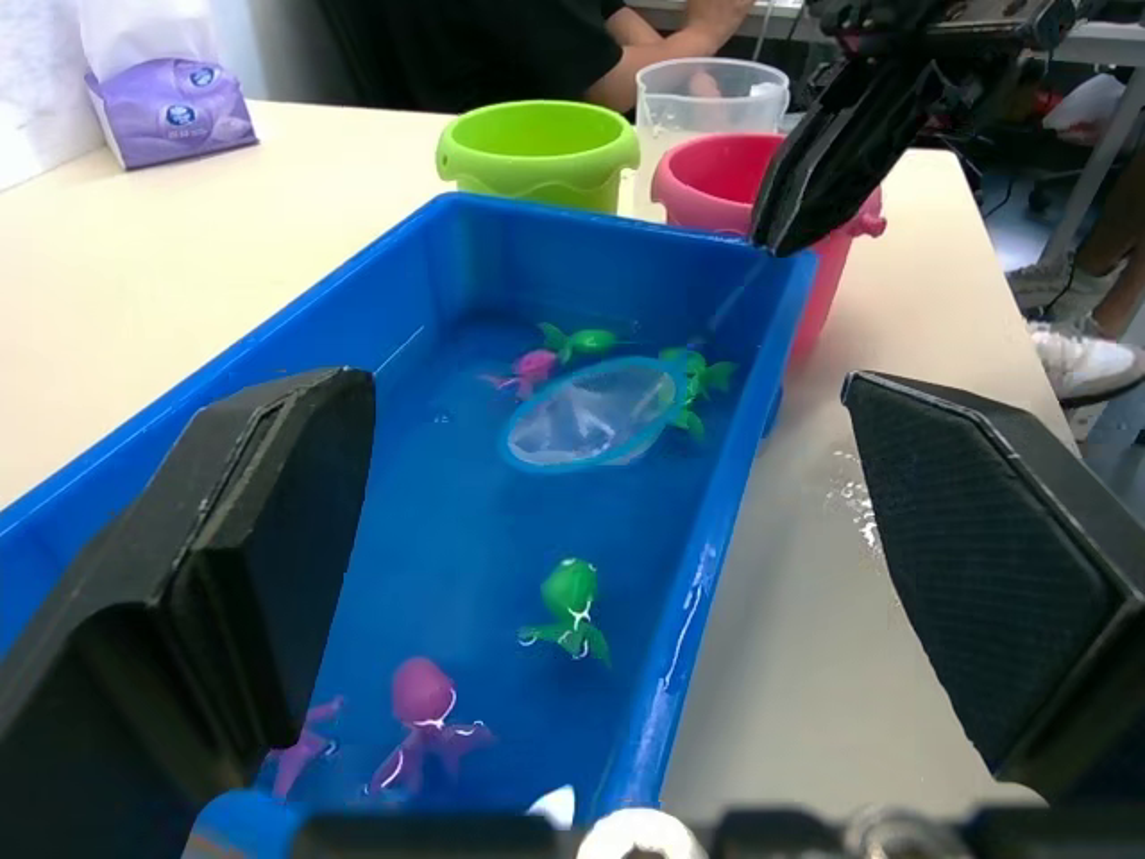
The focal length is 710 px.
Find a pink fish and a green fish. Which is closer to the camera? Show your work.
Pink fish: at (534, 365), depth: about 36.4 cm
Green fish: at (569, 586), depth: about 23.7 cm
Comparison: 23.7 < 36.4
Closer to the camera: green fish
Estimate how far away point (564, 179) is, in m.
0.372
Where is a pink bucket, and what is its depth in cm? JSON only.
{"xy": [705, 197], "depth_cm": 31.2}
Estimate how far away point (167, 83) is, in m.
0.638
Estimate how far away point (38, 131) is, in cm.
63.7
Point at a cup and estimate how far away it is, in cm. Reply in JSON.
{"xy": [526, 135], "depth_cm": 45.2}
